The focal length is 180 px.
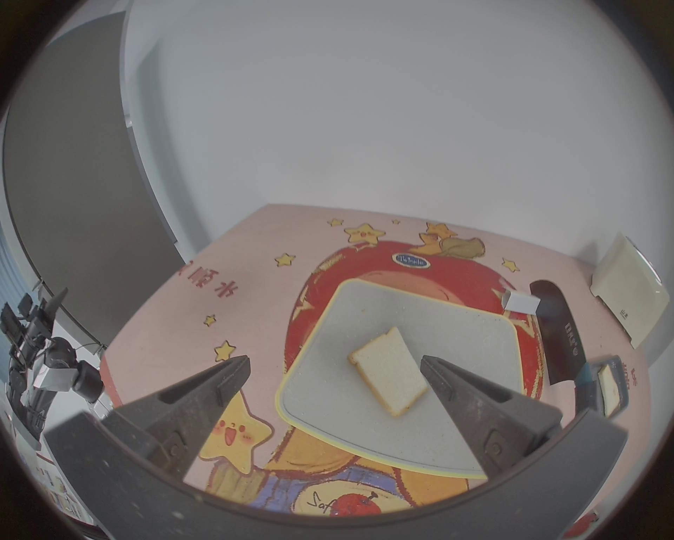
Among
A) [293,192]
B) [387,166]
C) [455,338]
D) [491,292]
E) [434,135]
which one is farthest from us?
[293,192]

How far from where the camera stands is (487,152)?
0.266m

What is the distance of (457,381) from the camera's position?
0.063 meters

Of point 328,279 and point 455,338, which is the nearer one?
point 455,338

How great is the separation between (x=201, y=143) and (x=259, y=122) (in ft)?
0.909

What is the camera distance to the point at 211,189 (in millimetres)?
582

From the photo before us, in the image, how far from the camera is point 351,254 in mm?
323

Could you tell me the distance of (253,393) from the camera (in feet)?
0.521

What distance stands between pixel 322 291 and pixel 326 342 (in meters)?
0.081

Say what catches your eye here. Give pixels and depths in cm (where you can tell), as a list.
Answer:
- small white block (521, 303)
- cream toaster (628, 288)
- dark-bladed knife (558, 331)
- grey cutting board (330, 331): 21.1 cm

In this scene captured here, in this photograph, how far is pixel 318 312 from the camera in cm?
23.5

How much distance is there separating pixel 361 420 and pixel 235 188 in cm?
68.9

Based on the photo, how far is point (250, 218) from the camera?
1.554 ft

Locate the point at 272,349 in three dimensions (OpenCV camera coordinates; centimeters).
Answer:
(-7.4, 9.3, 19.7)

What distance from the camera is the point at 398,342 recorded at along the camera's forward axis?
18.3 centimetres

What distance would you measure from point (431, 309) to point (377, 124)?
1.219ft

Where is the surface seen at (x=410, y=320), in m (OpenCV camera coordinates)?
(0.093, 0.064, 0.214)
